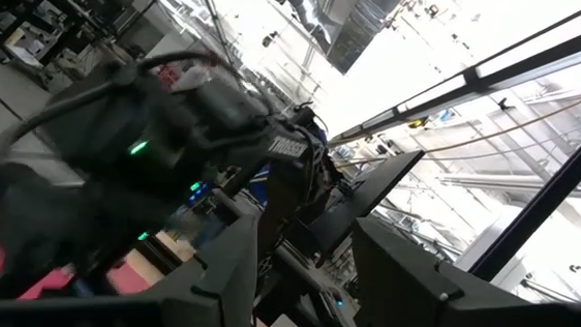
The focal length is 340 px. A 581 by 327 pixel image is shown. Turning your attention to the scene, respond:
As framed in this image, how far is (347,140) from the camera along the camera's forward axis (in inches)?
180.08

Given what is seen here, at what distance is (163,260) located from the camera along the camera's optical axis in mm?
707

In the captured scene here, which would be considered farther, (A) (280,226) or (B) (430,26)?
(B) (430,26)

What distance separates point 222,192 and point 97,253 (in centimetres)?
90.9

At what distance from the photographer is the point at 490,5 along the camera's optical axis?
2.439 meters

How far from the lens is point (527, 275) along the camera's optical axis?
11.728ft

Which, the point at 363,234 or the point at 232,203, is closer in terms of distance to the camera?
the point at 363,234

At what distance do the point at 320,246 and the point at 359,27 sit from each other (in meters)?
2.915

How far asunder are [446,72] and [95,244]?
3392 mm

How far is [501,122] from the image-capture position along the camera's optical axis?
3343mm

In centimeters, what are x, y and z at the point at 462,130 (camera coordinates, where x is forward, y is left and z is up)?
(386.5, -195.2, 36.7)

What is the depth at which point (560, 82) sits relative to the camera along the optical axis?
2.661 meters

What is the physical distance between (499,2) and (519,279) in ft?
9.289

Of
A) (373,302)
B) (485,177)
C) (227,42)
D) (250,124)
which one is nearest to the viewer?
(373,302)

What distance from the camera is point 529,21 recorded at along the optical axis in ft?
7.532

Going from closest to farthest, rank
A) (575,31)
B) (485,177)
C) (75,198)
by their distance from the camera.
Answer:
1. (75,198)
2. (575,31)
3. (485,177)

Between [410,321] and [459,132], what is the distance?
14.215 feet

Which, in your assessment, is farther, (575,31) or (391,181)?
(575,31)

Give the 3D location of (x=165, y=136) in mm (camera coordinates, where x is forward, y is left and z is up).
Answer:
(220, 83, 18)

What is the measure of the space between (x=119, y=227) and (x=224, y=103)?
125mm

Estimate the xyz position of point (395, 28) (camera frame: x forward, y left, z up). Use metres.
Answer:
(3.187, -0.977, 1.260)

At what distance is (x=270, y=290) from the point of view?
1072mm

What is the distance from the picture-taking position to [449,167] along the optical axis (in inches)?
175.61
